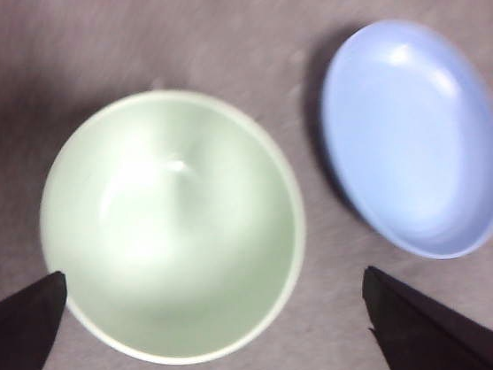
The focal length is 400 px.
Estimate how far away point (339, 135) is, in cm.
30.9
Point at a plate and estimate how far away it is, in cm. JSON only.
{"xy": [409, 140], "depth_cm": 34.5}
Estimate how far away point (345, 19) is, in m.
0.35
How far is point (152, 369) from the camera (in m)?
0.23
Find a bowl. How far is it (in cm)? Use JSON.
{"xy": [170, 227], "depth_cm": 25.3}
